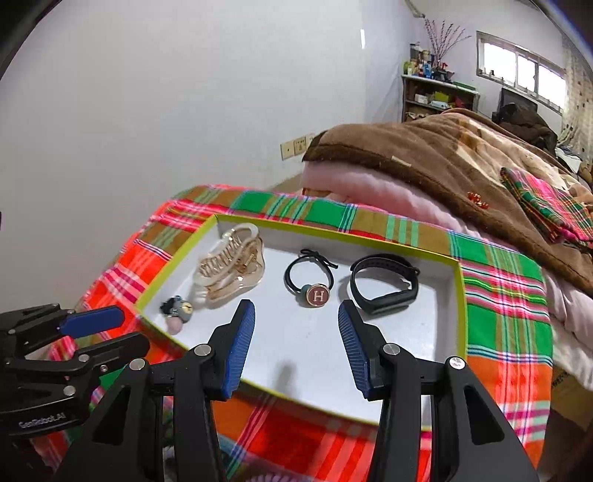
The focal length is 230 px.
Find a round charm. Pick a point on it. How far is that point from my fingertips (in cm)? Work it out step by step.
Where the fingertips would meet: at (296, 311), depth ~ 12.9 cm
Round charm: at (318, 293), depth ~ 19.3 cm
Forward = object depth - fingertip depth = 19.3 - 12.9 = 6.4 cm
Right of the fingertips ~ 1.9 cm
Down from the fingertips ~ 0.2 cm
Distance = sqrt(forward**2 + right**2 + down**2) = sqrt(6.4**2 + 1.9**2 + 0.2**2) = 6.7 cm
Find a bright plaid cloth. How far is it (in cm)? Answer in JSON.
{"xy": [268, 437], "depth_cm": 12.2}
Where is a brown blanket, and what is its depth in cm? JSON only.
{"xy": [449, 154], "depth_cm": 41.8}
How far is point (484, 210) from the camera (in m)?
0.32
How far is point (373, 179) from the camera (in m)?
0.38
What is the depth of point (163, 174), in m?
0.76
